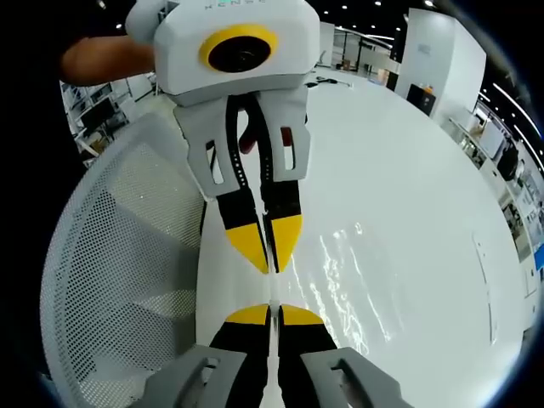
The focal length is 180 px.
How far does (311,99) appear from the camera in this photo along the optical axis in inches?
20.91

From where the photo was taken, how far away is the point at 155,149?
0.217 meters

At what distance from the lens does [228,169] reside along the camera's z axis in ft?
0.361

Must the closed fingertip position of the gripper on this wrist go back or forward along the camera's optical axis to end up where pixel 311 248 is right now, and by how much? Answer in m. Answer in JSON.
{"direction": "forward", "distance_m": 0.101}

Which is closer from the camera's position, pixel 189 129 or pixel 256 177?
pixel 189 129

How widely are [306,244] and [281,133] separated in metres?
0.159

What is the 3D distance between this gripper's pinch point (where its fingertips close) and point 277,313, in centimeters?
2.1

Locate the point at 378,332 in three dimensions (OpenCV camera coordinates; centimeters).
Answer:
(13.2, 14.1, 16.3)

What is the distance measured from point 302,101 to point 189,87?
0.069 metres

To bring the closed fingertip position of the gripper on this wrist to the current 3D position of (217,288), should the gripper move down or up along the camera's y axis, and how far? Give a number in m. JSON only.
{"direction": "down", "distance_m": 0.028}

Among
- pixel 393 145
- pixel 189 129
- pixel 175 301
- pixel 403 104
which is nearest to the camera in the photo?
pixel 189 129

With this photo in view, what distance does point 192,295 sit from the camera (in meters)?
0.200

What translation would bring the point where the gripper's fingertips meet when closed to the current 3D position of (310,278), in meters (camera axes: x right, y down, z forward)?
(0.035, 0.016, 0.080)

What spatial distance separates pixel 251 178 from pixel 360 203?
0.188 meters

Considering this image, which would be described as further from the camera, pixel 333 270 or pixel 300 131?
pixel 333 270

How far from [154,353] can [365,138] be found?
0.582 m

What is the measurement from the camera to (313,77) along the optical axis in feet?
2.567

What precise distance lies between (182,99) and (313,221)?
219mm

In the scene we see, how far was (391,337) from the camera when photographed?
157mm

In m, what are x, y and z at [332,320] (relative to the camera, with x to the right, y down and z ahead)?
(0.070, 0.117, 0.178)

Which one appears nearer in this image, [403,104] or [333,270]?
[333,270]

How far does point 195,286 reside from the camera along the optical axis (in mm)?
207

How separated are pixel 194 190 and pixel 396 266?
13.34 inches

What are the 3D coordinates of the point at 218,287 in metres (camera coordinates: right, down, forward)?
(-0.066, 0.082, 0.199)

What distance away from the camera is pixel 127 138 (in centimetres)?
16.9

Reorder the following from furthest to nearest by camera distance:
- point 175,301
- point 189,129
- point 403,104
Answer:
point 403,104, point 175,301, point 189,129

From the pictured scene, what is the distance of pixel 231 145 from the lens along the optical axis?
10.9 centimetres
